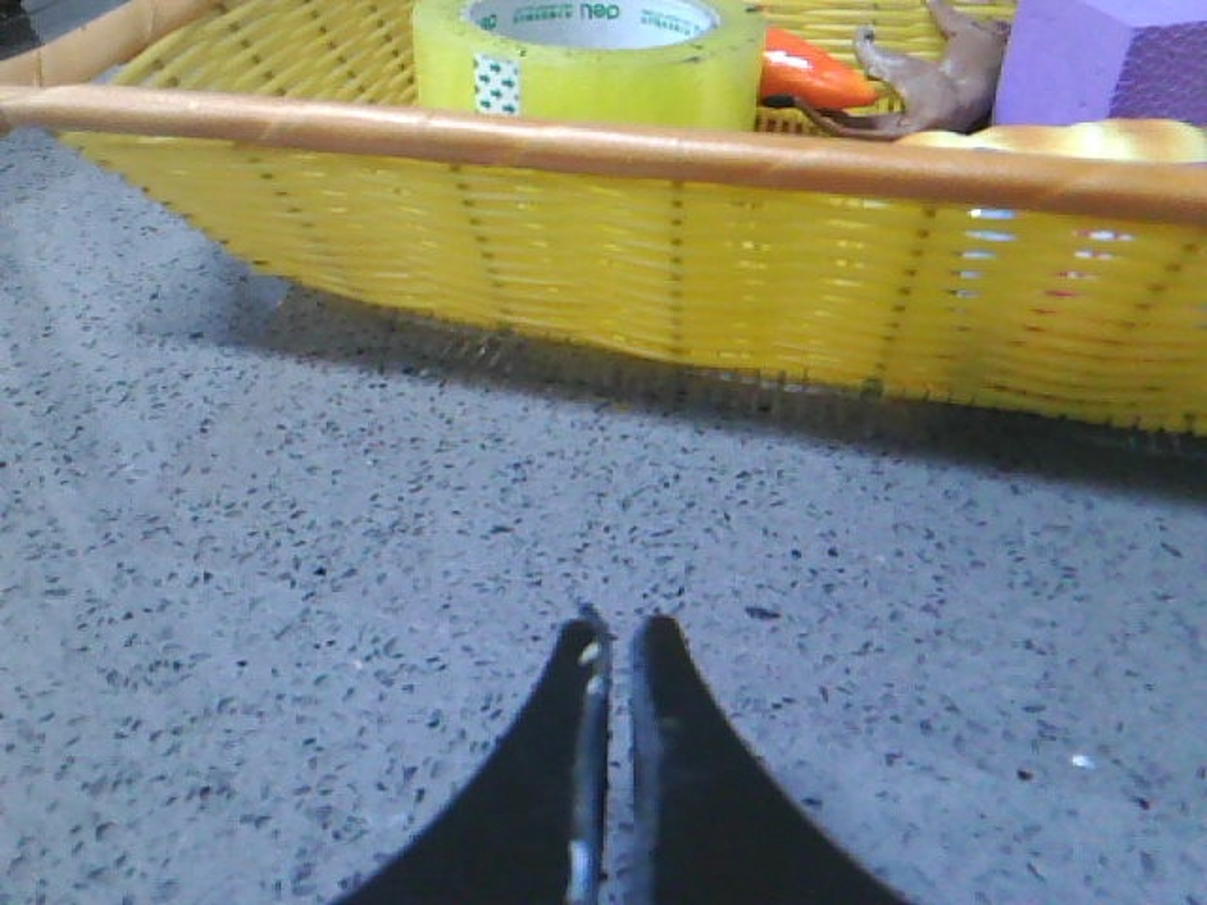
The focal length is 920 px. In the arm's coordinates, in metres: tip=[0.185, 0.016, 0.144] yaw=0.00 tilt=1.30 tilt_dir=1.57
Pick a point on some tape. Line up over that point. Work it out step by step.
Tape: pixel (606, 61)
Where the gripper would land: (620, 849)
Gap right in the image ≈ 0.003 m
Gap up in the image ≈ 0.186 m
Image right, in the arm's axes = (cos(yaw), sin(yaw)) = (cos(0.00), sin(0.00)) = (1.000, 0.000)
Image up, in the arm's axes = (-sin(yaw), cos(yaw)) = (0.000, 1.000)
Move = gap right × image right + gap up × image up = 0.003 × (1.000, 0.000) + 0.186 × (0.000, 1.000) = (0.003, 0.186) m
Goal = tip + move = (0.185, 0.016) + (0.003, 0.186) = (0.188, 0.202) m
Distance to move = √(0.003² + 0.186²) = 0.186 m
Lined up before moving (within 0.02 m)? 0.186 ≥ 0.02, so no
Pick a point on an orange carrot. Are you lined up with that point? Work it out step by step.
Orange carrot: pixel (798, 70)
Where the gripper would land: (620, 849)
Gap right in the image ≈ 0.074 m
Gap up in the image ≈ 0.274 m
Image right, in the arm's axes = (cos(yaw), sin(yaw)) = (cos(0.00), sin(0.00)) = (1.000, 0.000)
Image up, in the arm's axes = (-sin(yaw), cos(yaw)) = (0.000, 1.000)
Move = gap right × image right + gap up × image up = 0.074 × (1.000, 0.000) + 0.274 × (0.000, 1.000) = (0.074, 0.274) m
Goal = tip + move = (0.185, 0.016) + (0.074, 0.274) = (0.259, 0.290) m
Distance to move = √(0.074² + 0.274²) = 0.284 m
Lined up (within 0.02 m)? 0.284 ≥ 0.02, so no
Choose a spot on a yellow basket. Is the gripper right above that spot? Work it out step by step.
Yellow basket: pixel (1008, 281)
Where the gripper would land: (620, 849)
Gap right in the image ≈ 0.076 m
Gap up in the image ≈ 0.080 m
Image right, in the arm's axes = (cos(yaw), sin(yaw)) = (cos(0.00), sin(0.00)) = (1.000, 0.000)
Image up, in the arm's axes = (-sin(yaw), cos(yaw)) = (0.000, 1.000)
Move = gap right × image right + gap up × image up = 0.076 × (1.000, 0.000) + 0.080 × (0.000, 1.000) = (0.076, 0.080) m
Goal = tip + move = (0.185, 0.016) + (0.076, 0.080) = (0.261, 0.096) m
Distance to move = √(0.076² + 0.080²) = 0.110 m
Lined up (within 0.02 m)? 0.110 ≥ 0.02, so no
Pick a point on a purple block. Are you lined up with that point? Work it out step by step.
Purple block: pixel (1087, 61)
Where the gripper would land: (620, 849)
Gap right in the image ≈ 0.150 m
Gap up in the image ≈ 0.217 m
Image right, in the arm's axes = (cos(yaw), sin(yaw)) = (cos(0.00), sin(0.00)) = (1.000, 0.000)
Image up, in the arm's axes = (-sin(yaw), cos(yaw)) = (0.000, 1.000)
Move = gap right × image right + gap up × image up = 0.150 × (1.000, 0.000) + 0.217 × (0.000, 1.000) = (0.150, 0.217) m
Goal = tip + move = (0.185, 0.016) + (0.150, 0.217) = (0.335, 0.233) m
Distance to move = √(0.150² + 0.217²) = 0.264 m
Lined up (within 0.02 m)? 0.264 ≥ 0.02, so no
